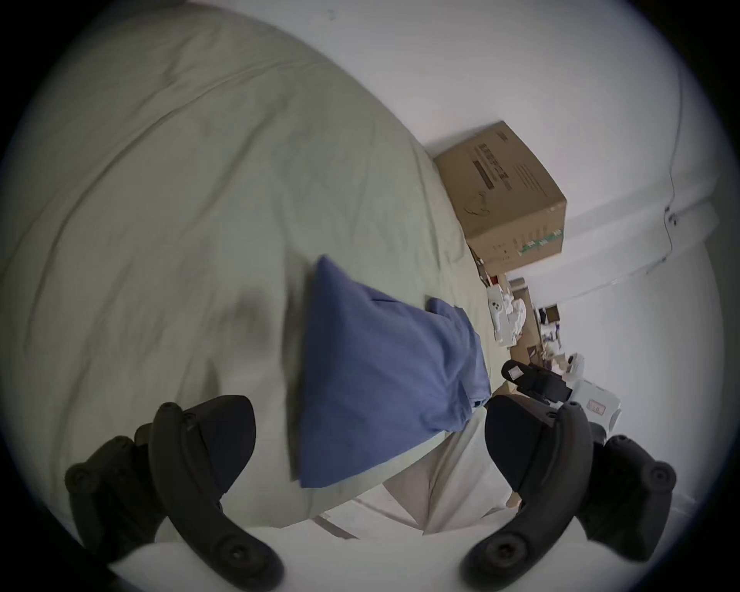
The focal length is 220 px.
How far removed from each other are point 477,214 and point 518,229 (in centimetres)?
19.9

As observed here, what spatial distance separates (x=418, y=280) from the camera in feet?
1.121

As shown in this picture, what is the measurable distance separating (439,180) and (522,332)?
1367 millimetres

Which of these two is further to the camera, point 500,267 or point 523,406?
point 500,267

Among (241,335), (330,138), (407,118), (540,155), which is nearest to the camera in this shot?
(241,335)

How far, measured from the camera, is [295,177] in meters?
0.202

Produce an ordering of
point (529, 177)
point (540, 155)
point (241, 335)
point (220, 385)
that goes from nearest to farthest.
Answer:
1. point (220, 385)
2. point (241, 335)
3. point (529, 177)
4. point (540, 155)

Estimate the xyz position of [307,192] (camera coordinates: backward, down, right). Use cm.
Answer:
(-20.9, -11.1, -6.6)

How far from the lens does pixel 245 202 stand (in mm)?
150

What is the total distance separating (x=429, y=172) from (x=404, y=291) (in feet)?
2.327

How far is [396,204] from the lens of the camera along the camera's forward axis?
0.375 meters

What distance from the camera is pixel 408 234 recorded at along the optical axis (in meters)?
0.371

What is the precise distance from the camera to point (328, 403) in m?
0.142

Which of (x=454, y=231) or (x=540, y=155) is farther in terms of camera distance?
(x=540, y=155)

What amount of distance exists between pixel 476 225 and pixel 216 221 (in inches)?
37.60

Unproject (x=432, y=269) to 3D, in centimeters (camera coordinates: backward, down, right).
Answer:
(-40.7, -5.3, 11.9)

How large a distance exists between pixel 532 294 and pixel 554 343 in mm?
706

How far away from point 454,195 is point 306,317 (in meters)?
1.041

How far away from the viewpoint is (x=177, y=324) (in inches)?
3.64

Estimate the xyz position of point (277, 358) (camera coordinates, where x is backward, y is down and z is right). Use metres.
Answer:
(-0.139, 0.042, -0.064)

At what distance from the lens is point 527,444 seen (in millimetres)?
51

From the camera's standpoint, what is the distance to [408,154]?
621 millimetres

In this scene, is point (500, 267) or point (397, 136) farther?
point (500, 267)
